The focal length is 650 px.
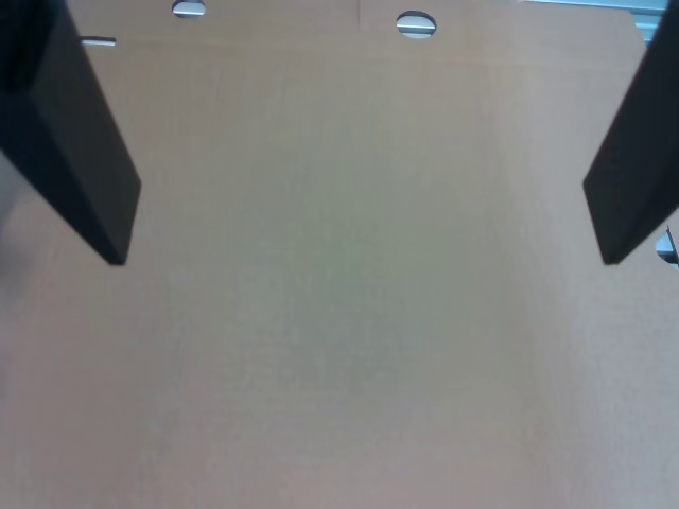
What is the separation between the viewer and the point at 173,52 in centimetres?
46.5

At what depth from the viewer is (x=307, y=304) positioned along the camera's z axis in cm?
36.5

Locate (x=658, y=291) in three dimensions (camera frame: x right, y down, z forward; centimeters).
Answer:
(18.6, 2.2, 38.9)

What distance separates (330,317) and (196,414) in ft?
0.284

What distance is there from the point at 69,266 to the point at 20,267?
25 mm

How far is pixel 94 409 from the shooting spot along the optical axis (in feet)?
1.060

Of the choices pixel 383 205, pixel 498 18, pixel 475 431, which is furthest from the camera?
pixel 498 18

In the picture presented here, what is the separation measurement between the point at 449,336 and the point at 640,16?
0.349 metres

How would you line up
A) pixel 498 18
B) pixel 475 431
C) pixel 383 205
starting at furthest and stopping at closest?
1. pixel 498 18
2. pixel 383 205
3. pixel 475 431

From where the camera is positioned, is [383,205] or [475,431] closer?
[475,431]

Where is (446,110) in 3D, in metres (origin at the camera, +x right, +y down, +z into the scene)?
(0.072, -0.099, 0.457)

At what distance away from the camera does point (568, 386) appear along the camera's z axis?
1.152ft

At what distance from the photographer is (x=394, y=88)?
46.5cm

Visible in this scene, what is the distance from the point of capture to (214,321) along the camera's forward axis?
0.354 meters

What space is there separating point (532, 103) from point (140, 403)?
1.077 feet

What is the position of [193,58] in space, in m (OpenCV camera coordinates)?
(-0.104, -0.137, 0.464)

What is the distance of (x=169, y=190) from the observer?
40.0cm

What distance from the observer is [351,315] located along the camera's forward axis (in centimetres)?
36.3

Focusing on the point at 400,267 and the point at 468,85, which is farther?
the point at 468,85

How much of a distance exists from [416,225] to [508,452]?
0.142 meters

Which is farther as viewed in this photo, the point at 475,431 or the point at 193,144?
the point at 193,144

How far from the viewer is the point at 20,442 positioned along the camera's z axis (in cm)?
31.2

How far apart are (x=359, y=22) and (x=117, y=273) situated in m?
0.268
